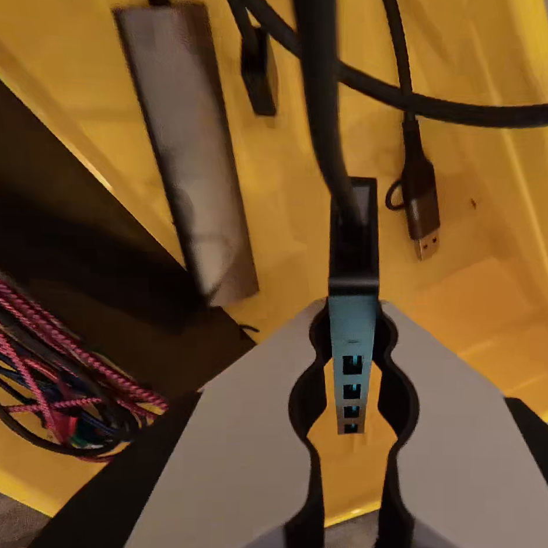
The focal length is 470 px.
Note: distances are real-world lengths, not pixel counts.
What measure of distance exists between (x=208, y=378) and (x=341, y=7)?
14.5cm

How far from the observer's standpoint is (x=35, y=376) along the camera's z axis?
256mm

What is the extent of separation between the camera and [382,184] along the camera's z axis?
206mm

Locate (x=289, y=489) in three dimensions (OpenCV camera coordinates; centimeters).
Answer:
(0.3, 3.5, 7.0)

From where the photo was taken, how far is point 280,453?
0.078m

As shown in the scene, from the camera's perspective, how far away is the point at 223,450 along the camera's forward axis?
0.080m

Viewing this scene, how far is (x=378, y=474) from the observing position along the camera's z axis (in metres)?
0.174

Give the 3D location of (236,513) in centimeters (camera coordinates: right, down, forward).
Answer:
(-0.6, 3.6, 6.7)

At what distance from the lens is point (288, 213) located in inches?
8.51

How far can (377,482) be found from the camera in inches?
6.74

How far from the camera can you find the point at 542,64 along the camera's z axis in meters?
0.089

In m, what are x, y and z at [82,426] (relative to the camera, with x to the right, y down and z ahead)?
(-0.107, 0.090, 0.280)

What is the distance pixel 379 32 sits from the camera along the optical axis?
17.8 cm
